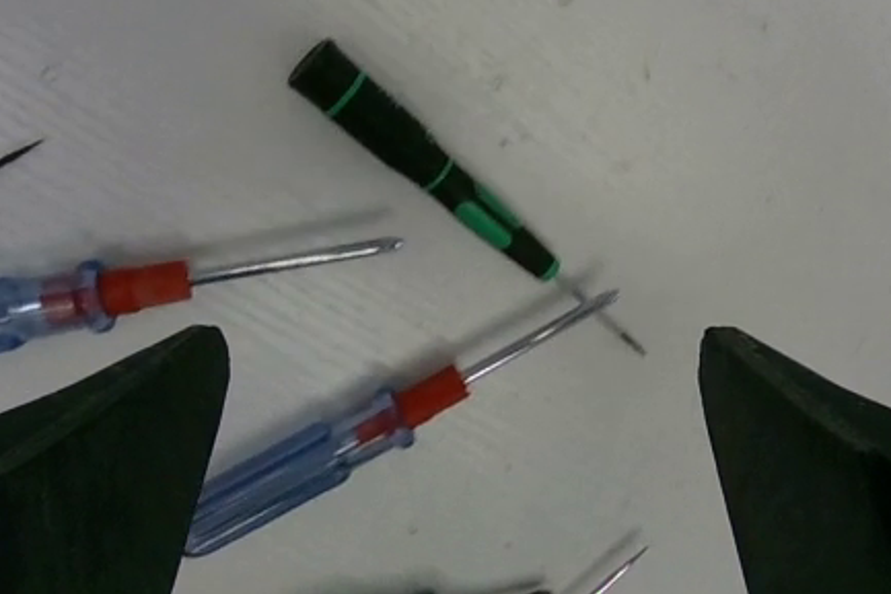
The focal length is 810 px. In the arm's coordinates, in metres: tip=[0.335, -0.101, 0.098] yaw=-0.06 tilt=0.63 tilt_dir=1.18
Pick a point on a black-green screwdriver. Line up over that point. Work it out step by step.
Black-green screwdriver: pixel (328, 79)
Going straight down, the gripper lands at: (395, 221)
Gap right in the image ≈ -0.018 m
Gap up in the image ≈ 0.043 m
Image right, in the arm's axes = (cos(yaw), sin(yaw)) = (cos(-0.06), sin(-0.06)) = (0.998, -0.060)
Image up, in the arm's axes = (-sin(yaw), cos(yaw)) = (0.060, 0.998)
Move = gap right · image right + gap up · image up = -0.018 · (0.998, -0.060) + 0.043 · (0.060, 0.998) = (-0.015, 0.044) m
New position = tip + move = (0.335, -0.101) + (-0.015, 0.044) = (0.320, -0.057) m
Length of the move = √((-0.015)² + 0.044²) = 0.046 m
Already lined up (within 0.02 m)? 0.046 ≥ 0.02, so no
